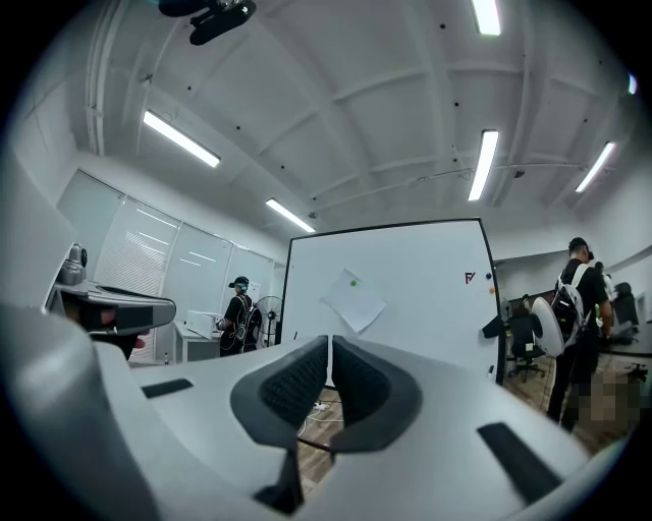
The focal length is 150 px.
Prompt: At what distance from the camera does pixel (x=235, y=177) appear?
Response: 287 cm

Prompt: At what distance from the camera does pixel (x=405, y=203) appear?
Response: 353 cm

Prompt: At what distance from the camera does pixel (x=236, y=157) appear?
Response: 237 cm

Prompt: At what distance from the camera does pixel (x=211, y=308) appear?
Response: 259 cm

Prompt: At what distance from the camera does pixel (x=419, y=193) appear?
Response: 314 cm

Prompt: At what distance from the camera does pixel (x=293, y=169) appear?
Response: 296 cm

